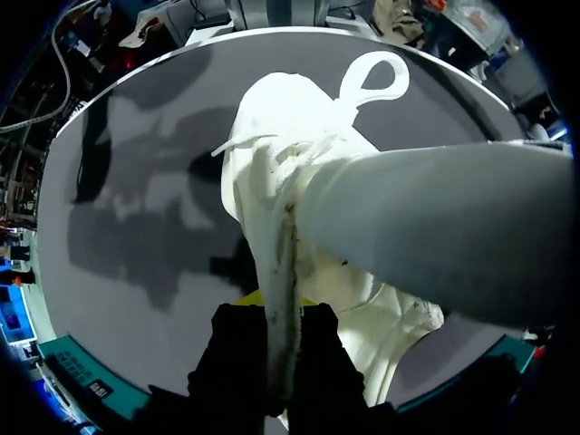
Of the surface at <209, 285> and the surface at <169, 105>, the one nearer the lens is the surface at <209, 285>.
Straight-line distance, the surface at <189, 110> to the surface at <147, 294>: 9.2 inches.
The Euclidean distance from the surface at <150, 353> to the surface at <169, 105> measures 13.6 inches.
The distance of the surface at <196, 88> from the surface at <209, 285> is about 9.8 inches.
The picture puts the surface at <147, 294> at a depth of 6.8 inches.
